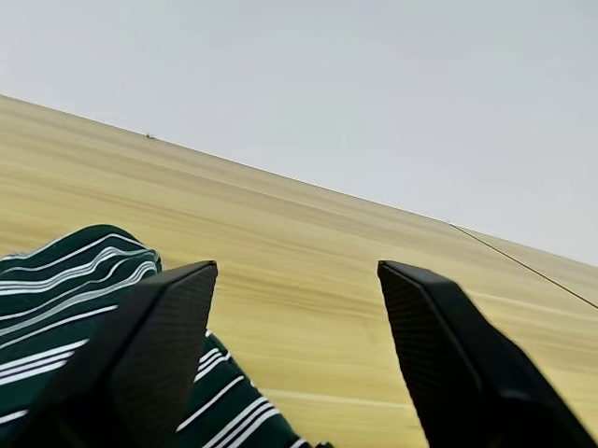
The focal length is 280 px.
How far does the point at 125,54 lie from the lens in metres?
0.504

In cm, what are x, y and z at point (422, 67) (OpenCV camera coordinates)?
(23.8, -32.9, 54.4)

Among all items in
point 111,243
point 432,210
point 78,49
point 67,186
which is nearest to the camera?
point 111,243

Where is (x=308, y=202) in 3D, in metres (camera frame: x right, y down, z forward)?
(0.019, -0.069, 0.521)

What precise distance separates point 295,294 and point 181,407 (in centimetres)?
18.7

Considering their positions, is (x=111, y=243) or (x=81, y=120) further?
(x=81, y=120)

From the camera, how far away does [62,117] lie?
1.698 ft

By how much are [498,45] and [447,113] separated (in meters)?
0.143

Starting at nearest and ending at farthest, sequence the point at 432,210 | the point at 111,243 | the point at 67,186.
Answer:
the point at 111,243 < the point at 67,186 < the point at 432,210

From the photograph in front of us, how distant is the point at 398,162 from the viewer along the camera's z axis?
621 millimetres

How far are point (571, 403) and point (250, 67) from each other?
0.630 m

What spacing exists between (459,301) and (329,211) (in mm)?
452

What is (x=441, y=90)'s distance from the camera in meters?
0.562

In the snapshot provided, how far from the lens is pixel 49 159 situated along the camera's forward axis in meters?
0.354

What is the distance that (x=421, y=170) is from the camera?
0.631m

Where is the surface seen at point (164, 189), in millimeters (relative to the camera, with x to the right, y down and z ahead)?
(-178, -67, 380)

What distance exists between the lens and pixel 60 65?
0.506 m

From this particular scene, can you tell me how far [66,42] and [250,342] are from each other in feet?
2.073

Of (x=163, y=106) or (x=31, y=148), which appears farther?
(x=163, y=106)

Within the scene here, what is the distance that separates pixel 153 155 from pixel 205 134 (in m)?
0.124

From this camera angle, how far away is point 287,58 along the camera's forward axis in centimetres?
52.4

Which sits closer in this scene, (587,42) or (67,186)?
(67,186)

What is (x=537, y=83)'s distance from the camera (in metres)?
0.564
